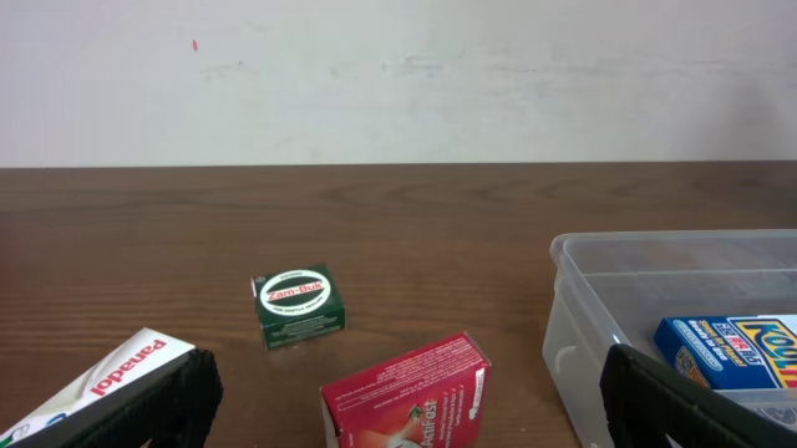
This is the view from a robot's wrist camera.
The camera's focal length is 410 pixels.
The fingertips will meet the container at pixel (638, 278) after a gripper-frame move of 16.9 centimetres right, 8.8 centimetres down and 17.0 centimetres forward.
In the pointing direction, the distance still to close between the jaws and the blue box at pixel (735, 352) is 13.7 centimetres.
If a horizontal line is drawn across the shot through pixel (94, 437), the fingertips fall above it.
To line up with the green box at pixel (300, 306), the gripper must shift left.
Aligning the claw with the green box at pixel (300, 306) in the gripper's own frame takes 7.8 centimetres left and 12.3 centimetres down.
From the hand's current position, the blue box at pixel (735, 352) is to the right.
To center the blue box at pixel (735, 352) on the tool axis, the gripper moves 22.8 centimetres right and 12.7 centimetres down.
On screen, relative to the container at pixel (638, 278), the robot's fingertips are lower.
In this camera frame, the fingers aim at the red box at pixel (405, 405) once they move down.
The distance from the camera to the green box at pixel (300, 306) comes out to 31.3 centimetres.
